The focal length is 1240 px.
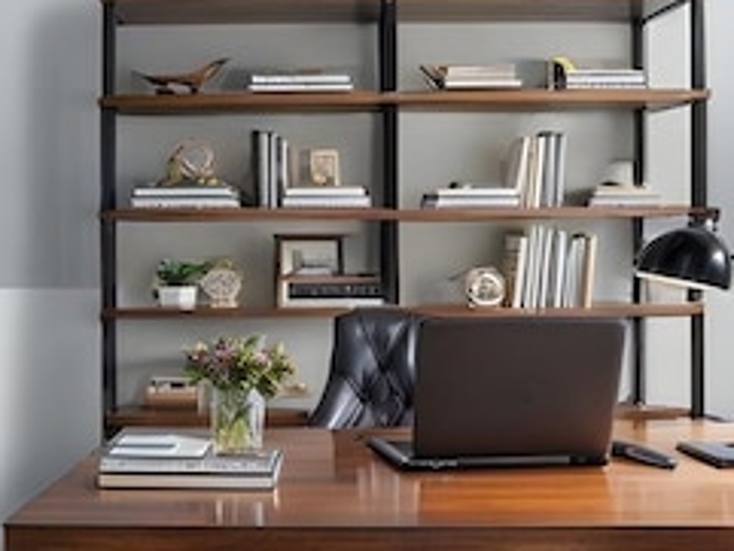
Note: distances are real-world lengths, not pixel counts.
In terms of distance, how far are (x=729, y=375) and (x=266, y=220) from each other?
6.19 feet

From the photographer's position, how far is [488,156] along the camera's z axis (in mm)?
4638

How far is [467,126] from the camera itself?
4625mm

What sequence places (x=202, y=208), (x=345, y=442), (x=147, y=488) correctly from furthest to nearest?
(x=202, y=208), (x=345, y=442), (x=147, y=488)

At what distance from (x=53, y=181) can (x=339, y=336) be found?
61.5 inches

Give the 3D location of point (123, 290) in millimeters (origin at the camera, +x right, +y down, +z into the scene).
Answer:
(-911, 57, 4556)

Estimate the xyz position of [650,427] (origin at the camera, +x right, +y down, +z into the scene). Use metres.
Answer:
(0.59, 0.32, 2.71)

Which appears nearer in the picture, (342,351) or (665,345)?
(342,351)

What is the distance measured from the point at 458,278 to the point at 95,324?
136 cm

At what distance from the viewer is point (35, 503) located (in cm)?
175

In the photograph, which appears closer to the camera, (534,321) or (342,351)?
(534,321)

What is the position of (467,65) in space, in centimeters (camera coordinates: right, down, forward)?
(35, -75, 452)

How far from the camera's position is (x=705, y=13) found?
14.1 feet

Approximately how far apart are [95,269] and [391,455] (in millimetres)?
2577

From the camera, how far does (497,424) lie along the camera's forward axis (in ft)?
6.91

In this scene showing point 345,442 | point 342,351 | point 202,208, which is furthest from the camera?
point 202,208

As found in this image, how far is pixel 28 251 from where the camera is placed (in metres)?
4.54

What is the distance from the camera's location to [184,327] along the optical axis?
4580 millimetres

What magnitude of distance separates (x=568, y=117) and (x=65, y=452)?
2.25 meters

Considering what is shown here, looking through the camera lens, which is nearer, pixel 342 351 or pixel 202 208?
pixel 342 351

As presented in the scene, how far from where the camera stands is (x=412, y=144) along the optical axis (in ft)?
15.1

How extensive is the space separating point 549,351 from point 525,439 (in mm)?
161

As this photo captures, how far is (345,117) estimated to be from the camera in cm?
454
